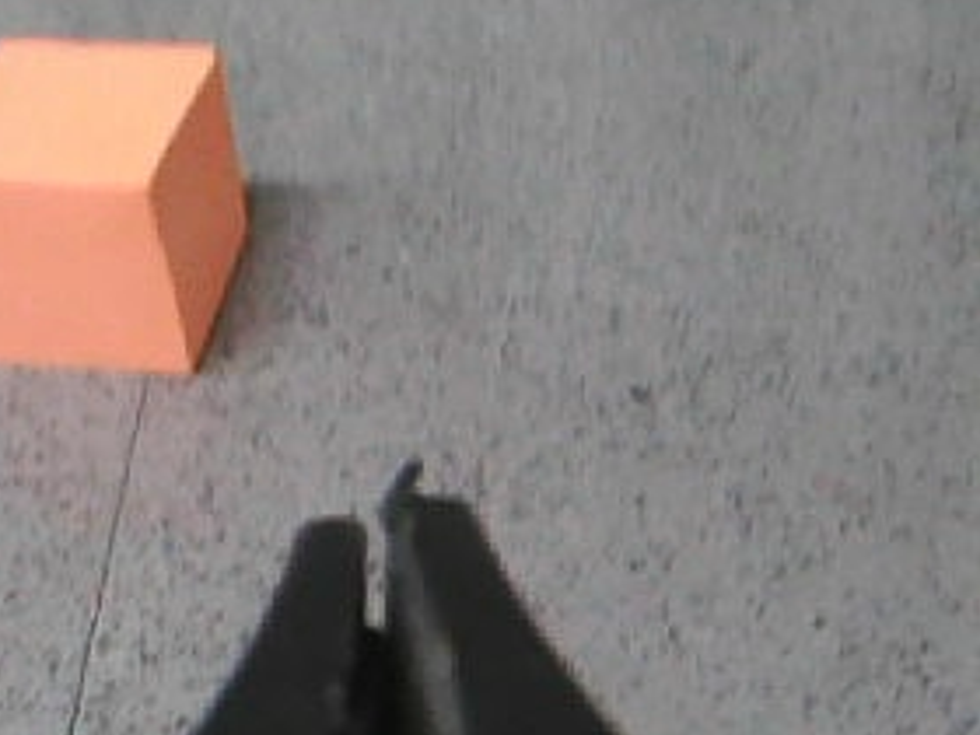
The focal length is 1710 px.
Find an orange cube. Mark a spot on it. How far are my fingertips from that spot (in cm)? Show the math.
Where the fingertips would meet: pixel (391, 635), depth: about 11.7 cm
Orange cube: pixel (82, 173), depth: about 40.7 cm
Ahead = object depth - fingertip depth = 40.7 - 11.7 = 29.0 cm
Right of the fingertips: about -7.2 cm
Down from the fingertips: about -3.1 cm
Straight-line distance = sqrt(ahead^2 + right^2 + down^2) = sqrt(29.0^2 + (-7.2)^2 + (-3.1)^2) = 30.0 cm
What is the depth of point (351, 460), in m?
0.41
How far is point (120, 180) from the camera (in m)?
0.40
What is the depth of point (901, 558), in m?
0.37
